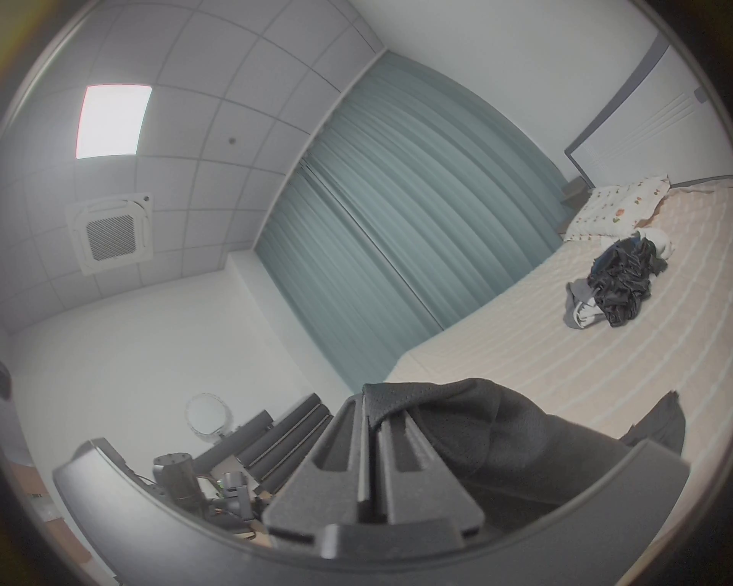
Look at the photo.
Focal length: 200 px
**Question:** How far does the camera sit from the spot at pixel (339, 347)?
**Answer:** around 2.56m

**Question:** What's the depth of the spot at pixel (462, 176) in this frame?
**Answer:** around 1.42m

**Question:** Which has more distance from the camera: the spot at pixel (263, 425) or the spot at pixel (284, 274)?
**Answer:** the spot at pixel (284, 274)

